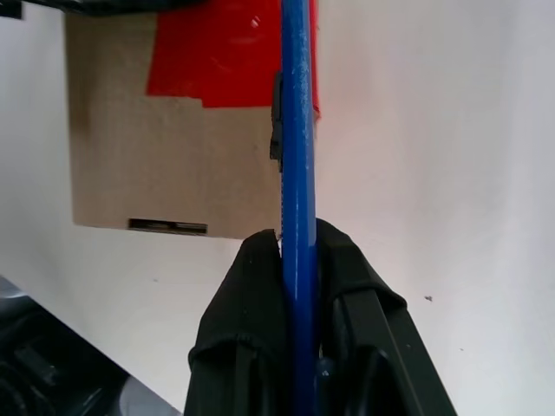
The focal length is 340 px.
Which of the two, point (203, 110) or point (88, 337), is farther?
point (88, 337)

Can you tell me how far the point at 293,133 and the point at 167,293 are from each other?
0.170 metres

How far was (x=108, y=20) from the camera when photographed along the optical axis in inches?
5.10

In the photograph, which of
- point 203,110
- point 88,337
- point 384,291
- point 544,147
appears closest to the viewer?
point 384,291

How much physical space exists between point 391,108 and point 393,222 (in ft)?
0.190

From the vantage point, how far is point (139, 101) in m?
0.132

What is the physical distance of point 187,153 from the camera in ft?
0.426

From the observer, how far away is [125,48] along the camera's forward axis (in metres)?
0.130

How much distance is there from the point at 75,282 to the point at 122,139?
142 mm

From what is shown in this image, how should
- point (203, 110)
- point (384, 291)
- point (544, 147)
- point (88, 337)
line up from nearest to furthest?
point (384, 291) → point (203, 110) → point (544, 147) → point (88, 337)

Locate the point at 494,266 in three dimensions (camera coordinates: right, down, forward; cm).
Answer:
(11.5, 3.0, 17.2)

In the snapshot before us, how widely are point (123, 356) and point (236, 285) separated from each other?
0.656 ft

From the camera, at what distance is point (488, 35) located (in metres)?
0.156

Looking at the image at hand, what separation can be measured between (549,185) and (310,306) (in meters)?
0.159

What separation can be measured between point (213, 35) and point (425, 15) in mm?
106

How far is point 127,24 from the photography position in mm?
128

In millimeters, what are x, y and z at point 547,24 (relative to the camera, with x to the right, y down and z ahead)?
(124, -81, 150)

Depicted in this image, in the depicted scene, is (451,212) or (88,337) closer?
(451,212)

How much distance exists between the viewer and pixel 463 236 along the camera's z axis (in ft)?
0.567

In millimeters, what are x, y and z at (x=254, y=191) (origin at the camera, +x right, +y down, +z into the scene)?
(-6, -6, 126)

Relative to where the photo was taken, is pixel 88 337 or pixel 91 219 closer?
pixel 91 219

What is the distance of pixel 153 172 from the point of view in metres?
0.134

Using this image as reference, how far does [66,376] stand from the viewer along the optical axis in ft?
1.094
